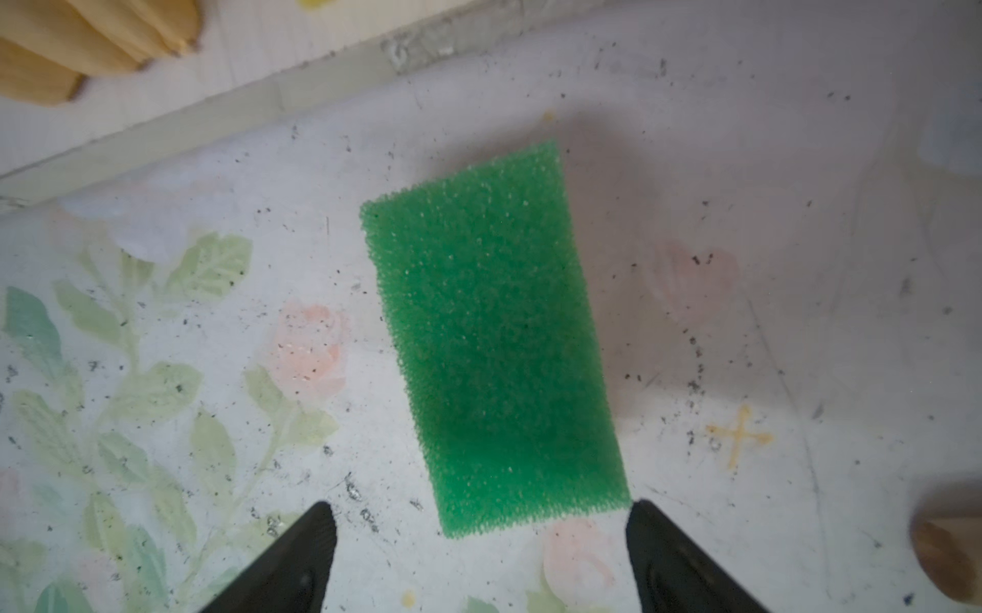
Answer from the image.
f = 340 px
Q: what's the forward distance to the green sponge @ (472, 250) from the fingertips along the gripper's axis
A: about 0.049 m
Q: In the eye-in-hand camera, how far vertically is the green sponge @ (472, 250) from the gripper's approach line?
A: up: 0.057 m
